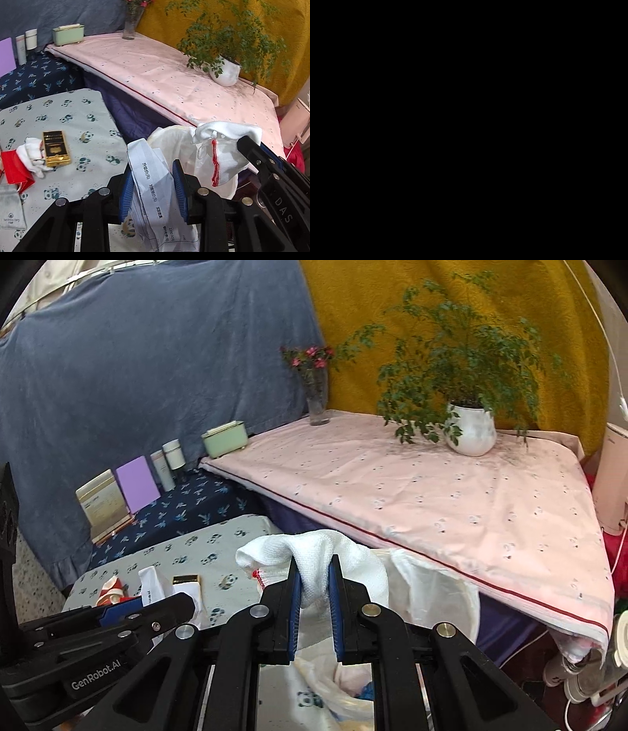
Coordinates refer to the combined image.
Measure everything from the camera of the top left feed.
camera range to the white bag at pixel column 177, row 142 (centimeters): 44.0
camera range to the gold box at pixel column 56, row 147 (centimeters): 26.8
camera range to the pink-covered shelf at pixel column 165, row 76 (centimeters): 59.2
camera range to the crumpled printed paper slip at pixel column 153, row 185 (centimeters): 10.1
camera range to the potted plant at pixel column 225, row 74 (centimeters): 62.6
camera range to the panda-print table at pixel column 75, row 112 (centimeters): 38.1
